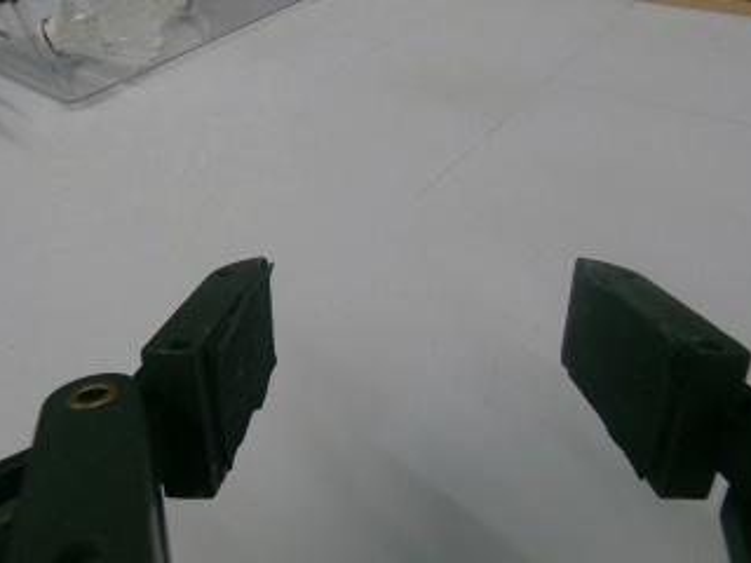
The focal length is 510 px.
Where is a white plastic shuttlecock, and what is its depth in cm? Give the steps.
Position in the image: (104, 29)
Edges: (45, 32), (158, 32)
Span in the image = 158 - 45 = 113 px
Actual span ≈ 6.6 cm
Depth = focal length × actual span / span in the image = 510 × 6.6 / 113 = 29.8 cm
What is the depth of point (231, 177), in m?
0.248
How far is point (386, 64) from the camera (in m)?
0.326
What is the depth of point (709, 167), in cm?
23.0
